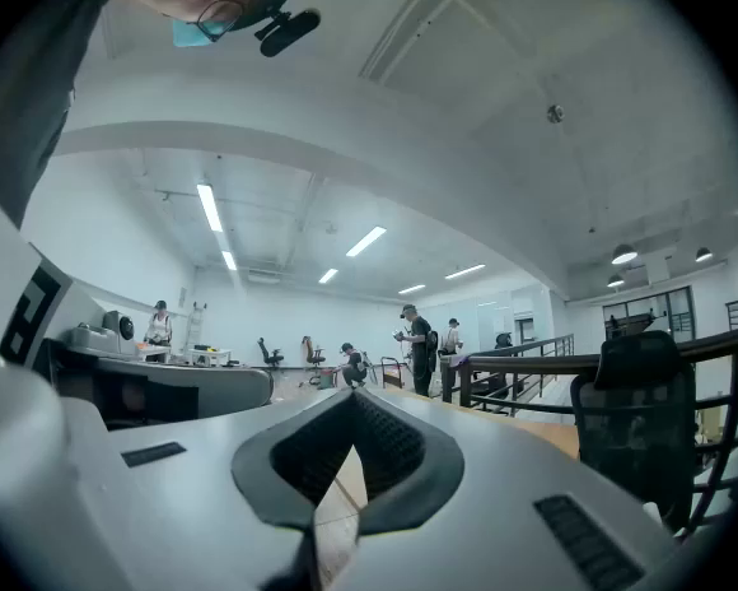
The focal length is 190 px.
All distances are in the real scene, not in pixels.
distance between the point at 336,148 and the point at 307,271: 18 ft.
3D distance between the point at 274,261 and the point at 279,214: 8 ft.
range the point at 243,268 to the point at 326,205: 12 ft.
